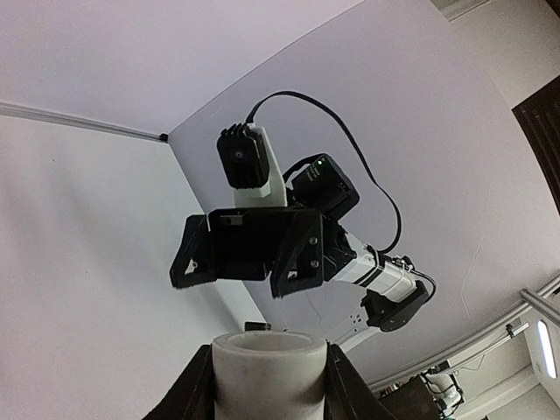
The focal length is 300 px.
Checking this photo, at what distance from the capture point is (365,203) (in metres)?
0.794

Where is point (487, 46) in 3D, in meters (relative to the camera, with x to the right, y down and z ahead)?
(1.035, -0.758, 1.034)

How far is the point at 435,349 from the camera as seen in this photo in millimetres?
741

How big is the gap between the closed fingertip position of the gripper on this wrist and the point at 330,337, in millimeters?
837

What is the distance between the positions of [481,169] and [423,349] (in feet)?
1.826

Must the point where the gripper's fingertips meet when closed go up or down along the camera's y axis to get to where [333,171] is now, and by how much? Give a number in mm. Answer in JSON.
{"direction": "up", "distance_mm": 87}

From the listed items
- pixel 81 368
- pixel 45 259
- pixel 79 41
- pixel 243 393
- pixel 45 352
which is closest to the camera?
pixel 243 393

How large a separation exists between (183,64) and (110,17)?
0.864 ft

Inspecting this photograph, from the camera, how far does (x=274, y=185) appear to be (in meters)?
0.280

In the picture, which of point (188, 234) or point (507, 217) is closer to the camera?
point (188, 234)

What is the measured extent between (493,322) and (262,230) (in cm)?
85.8

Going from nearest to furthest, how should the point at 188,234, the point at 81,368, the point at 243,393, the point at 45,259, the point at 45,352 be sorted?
the point at 243,393, the point at 188,234, the point at 45,352, the point at 81,368, the point at 45,259

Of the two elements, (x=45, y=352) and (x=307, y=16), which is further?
(x=307, y=16)

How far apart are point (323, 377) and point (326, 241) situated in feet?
0.961

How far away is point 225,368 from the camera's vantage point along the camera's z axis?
75 millimetres

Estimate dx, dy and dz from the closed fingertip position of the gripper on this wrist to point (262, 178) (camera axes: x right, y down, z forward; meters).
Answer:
(-0.010, -0.075, 0.169)

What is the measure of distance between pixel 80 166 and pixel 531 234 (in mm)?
1176

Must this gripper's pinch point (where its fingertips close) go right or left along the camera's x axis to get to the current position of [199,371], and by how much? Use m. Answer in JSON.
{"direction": "left", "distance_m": 0.022}

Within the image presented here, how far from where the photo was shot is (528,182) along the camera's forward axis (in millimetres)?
643

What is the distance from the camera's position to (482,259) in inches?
27.48

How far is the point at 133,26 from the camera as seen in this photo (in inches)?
18.65

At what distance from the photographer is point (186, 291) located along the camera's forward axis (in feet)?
2.070

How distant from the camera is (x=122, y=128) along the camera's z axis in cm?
74.0

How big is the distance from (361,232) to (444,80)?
0.507 m

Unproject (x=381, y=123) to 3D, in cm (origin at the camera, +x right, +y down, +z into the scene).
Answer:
(30.2, -22.5, 77.3)

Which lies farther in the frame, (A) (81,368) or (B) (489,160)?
(B) (489,160)

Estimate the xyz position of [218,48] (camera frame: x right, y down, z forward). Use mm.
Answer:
(-140, -402, 689)
